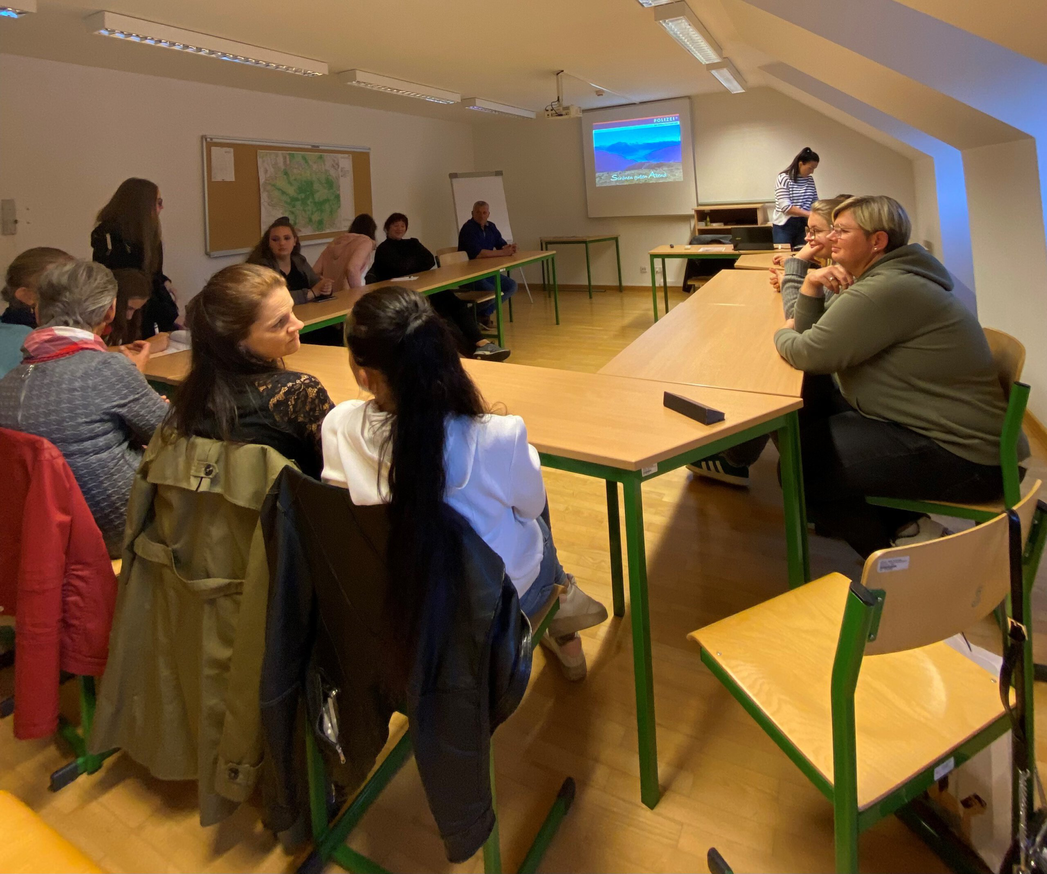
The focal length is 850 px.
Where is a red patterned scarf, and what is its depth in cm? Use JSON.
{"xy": [59, 344], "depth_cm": 251.2}
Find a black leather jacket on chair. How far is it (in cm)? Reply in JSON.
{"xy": [358, 660], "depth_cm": 192.1}
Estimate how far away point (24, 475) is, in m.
2.187
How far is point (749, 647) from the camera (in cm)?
202.3
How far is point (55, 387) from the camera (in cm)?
244.9
